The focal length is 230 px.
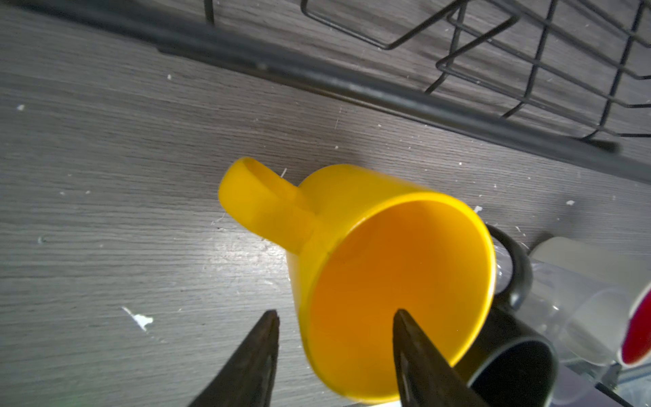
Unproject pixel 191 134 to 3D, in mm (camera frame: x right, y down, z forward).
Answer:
(-85, -33, 134)

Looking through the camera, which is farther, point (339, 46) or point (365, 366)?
point (339, 46)

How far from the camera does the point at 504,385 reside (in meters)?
0.152

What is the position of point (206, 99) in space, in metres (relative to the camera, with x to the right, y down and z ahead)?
(-0.075, -0.052, 0.133)

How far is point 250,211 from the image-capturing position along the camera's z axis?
76 mm

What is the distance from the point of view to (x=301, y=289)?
0.248ft

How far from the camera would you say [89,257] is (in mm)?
133

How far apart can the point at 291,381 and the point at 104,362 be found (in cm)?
13.2

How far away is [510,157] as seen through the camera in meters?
0.213

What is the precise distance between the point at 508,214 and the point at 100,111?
324mm

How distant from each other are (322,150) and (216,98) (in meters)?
0.071

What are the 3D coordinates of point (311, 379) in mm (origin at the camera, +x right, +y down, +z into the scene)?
(-20, 153, 200)

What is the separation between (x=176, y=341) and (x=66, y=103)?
0.148m

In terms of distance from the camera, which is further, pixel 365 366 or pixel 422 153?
pixel 422 153

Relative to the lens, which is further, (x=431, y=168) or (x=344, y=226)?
(x=431, y=168)

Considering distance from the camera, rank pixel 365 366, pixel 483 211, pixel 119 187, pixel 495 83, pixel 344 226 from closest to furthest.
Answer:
pixel 344 226, pixel 365 366, pixel 119 187, pixel 495 83, pixel 483 211

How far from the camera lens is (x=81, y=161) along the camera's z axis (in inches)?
4.83

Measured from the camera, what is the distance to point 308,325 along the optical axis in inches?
3.03

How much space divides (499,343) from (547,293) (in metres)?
0.074

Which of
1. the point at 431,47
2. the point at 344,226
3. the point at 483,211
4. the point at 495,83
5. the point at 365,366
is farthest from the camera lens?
the point at 483,211

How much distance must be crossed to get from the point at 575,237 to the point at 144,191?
0.428 m

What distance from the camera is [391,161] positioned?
0.176 metres

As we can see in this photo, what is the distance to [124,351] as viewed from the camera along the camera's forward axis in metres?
0.150
